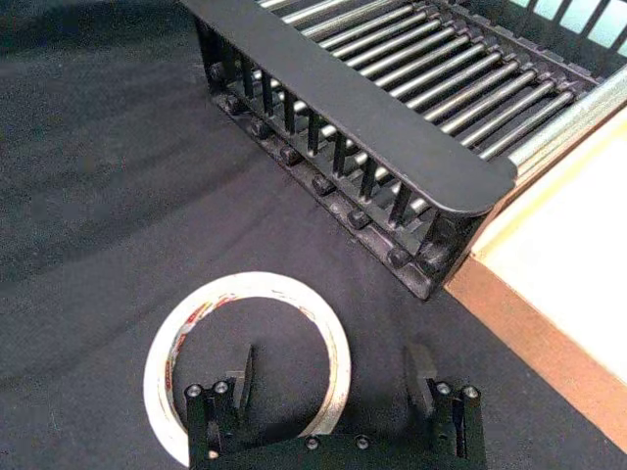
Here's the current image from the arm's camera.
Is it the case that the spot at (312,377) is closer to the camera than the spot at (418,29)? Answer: yes
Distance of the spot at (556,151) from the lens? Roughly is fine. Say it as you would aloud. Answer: one hundred ninety-one millimetres
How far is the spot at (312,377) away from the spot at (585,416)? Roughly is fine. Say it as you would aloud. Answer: one hundred twenty-five millimetres
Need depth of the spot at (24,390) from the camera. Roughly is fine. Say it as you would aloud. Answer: one hundred seventy-four millimetres
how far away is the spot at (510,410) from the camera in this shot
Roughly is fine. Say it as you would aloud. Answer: one hundred seventy-four millimetres
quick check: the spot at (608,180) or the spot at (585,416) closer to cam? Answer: the spot at (585,416)
